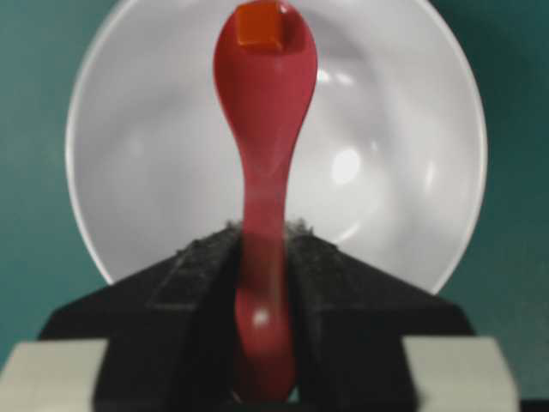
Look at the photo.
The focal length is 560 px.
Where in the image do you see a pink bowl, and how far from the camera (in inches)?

not in frame

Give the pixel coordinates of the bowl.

[146, 172]

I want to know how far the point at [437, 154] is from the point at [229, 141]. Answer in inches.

3.9 inches

